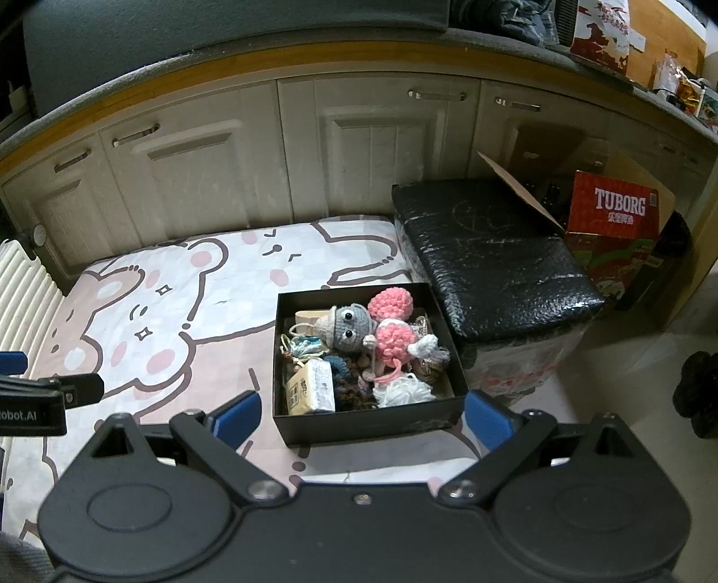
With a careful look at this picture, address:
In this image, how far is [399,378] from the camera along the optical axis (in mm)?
357

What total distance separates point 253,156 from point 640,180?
0.822m

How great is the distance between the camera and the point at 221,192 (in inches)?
21.72

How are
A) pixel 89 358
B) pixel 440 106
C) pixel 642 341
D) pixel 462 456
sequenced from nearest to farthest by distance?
1. pixel 462 456
2. pixel 89 358
3. pixel 440 106
4. pixel 642 341

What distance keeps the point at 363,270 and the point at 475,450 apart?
1.068 feet

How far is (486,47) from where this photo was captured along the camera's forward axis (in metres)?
0.391

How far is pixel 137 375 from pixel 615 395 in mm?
900

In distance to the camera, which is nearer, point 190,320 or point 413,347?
point 413,347

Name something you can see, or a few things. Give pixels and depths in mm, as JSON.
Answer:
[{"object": "cartoon-print cloth", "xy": [180, 314], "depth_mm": 475}]

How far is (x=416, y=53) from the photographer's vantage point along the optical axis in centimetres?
40.1

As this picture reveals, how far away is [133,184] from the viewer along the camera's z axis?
488 millimetres

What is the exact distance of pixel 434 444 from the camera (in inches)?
14.13

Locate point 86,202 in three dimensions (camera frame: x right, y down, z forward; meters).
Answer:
(-0.572, -0.229, 0.481)

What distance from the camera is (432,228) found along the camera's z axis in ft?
1.632

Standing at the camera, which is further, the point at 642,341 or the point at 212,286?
the point at 642,341

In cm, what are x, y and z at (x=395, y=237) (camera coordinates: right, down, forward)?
(5.5, -14.1, 60.4)

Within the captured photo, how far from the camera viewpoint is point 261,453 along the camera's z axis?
0.339 metres

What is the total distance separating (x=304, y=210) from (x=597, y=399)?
0.722m
